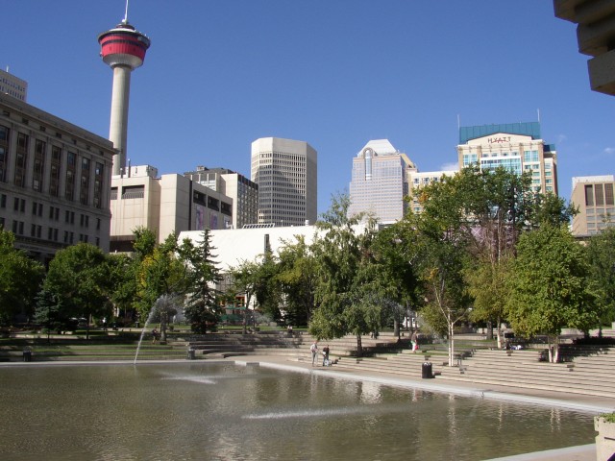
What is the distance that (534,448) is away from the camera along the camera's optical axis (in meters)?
15.2

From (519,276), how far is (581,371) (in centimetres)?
718

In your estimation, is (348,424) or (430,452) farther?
(348,424)

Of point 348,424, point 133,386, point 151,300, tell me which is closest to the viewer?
point 348,424

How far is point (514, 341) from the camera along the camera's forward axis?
45094mm

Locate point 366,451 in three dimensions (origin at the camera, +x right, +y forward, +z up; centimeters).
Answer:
(156, 1487, -586)

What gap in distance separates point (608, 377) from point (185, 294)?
151 feet

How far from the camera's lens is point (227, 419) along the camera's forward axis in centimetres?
2002

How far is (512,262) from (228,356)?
26166 millimetres

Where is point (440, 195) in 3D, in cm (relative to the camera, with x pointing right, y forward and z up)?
(1439, 6075, 379)

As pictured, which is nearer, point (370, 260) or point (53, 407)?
point (53, 407)

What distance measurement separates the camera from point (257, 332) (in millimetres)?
66625

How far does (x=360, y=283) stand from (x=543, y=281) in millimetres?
16185

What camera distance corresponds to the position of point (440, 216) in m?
57.8

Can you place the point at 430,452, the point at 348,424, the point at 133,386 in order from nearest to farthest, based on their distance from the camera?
the point at 430,452 → the point at 348,424 → the point at 133,386

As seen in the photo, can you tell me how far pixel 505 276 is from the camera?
41594mm

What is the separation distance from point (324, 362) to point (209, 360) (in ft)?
35.6

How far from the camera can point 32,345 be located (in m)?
47.2

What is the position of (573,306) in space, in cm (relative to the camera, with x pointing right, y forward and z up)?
(1487, 3145, -428)

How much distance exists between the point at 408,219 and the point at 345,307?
1992 centimetres

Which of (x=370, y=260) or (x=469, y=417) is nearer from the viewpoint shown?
(x=469, y=417)

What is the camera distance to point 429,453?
1462 centimetres

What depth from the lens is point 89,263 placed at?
6053 centimetres
